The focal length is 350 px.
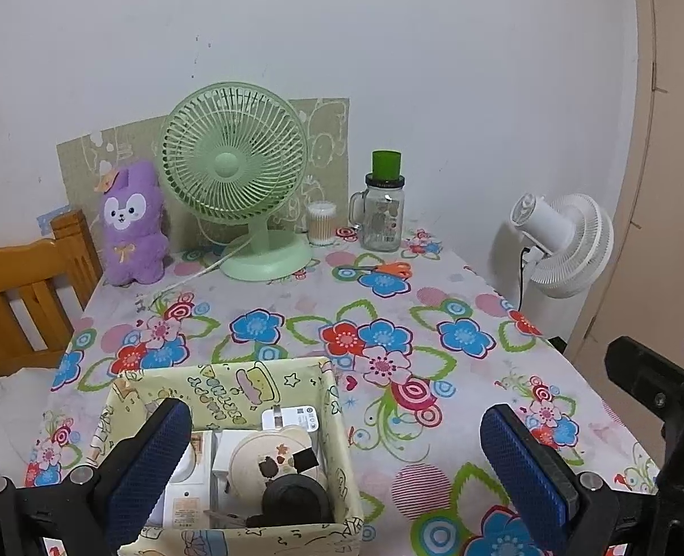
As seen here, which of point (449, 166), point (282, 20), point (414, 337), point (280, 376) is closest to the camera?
point (280, 376)

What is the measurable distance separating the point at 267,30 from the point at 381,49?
0.747 feet

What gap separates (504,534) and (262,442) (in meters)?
0.230

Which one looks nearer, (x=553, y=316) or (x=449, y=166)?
(x=449, y=166)

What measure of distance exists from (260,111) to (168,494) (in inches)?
17.31

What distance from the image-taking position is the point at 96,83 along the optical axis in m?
0.455

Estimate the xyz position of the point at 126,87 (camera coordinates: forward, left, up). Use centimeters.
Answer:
(48.4, 39.2, 36.2)

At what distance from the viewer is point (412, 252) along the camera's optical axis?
0.666 metres

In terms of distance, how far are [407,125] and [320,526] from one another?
0.730 m

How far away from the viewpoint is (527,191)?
34.59 inches

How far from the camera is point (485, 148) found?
775mm

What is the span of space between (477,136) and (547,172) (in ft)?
0.982

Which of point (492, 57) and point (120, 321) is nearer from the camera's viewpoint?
point (120, 321)

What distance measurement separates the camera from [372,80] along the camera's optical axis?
0.627m

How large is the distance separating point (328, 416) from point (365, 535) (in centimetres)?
11.5

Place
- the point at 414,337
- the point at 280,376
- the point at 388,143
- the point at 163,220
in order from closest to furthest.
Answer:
the point at 280,376
the point at 414,337
the point at 163,220
the point at 388,143

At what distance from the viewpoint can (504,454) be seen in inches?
3.33

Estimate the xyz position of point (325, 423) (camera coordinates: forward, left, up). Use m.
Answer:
(0.262, 0.013, -0.116)

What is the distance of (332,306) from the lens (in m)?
0.513

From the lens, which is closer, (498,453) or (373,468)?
(498,453)

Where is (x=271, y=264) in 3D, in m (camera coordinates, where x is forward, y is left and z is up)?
(0.587, 0.120, 0.024)

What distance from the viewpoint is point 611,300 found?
1070mm

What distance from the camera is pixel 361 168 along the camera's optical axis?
720mm
